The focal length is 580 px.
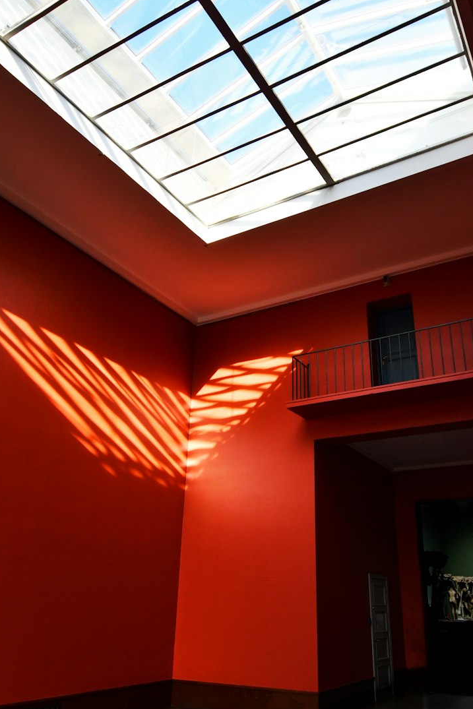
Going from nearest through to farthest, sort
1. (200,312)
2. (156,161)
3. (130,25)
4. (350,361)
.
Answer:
1. (130,25)
2. (156,161)
3. (350,361)
4. (200,312)

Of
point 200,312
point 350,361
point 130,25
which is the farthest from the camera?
point 200,312

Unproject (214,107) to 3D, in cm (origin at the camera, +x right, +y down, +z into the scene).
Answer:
(-28, -318, 754)

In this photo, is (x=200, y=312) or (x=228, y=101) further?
(x=200, y=312)

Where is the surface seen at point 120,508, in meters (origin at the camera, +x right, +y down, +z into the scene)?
(-1.79, 2.39, 9.05)

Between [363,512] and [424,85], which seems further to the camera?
[363,512]

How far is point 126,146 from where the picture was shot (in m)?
7.93

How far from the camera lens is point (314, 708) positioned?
798 cm

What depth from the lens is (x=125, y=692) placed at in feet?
27.7

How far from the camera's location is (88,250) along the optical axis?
945 centimetres

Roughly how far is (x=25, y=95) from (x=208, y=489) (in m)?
6.64

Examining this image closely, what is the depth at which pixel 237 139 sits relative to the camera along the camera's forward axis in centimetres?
803

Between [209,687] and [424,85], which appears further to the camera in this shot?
[209,687]

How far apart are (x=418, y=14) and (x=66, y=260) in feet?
19.1

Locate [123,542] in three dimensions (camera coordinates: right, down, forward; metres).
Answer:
(-1.74, 2.91, 8.99)

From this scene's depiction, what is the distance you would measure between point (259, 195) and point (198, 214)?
103 centimetres

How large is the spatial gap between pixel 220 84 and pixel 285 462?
18.8 feet

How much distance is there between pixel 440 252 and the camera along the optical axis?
932 centimetres

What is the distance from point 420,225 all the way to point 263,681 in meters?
7.27

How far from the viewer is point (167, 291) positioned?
35.4 feet

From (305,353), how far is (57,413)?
14.0ft

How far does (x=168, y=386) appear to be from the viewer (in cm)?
1072

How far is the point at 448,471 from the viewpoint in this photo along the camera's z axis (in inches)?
460
